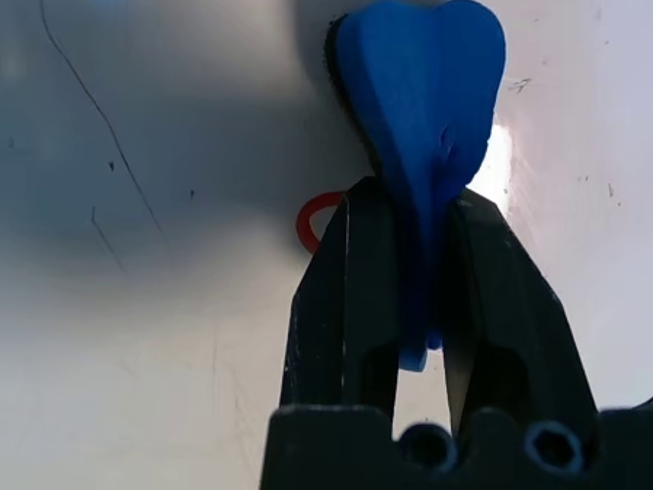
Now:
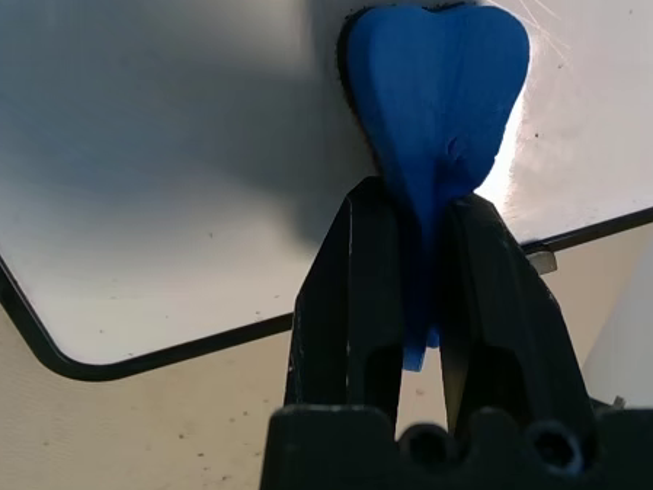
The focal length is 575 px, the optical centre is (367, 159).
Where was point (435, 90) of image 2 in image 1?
moved
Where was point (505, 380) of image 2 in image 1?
on the gripper
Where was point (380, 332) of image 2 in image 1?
on the gripper
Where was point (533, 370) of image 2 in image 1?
on the gripper
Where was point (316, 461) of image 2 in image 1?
on the gripper
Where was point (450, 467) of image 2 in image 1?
on the gripper
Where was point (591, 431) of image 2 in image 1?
on the gripper
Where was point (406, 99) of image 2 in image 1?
moved
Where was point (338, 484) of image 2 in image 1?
on the gripper
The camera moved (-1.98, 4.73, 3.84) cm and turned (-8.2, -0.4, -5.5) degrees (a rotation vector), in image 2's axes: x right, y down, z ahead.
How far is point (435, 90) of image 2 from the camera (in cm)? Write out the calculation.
Same point in image 1: it moved, so can't triangulate
Estimated depth ~ 10.3 cm
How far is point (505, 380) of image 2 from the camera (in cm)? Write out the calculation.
Same point in image 1: it moves with the camera, so can't triangulate
Estimated depth ~ 7.9 cm
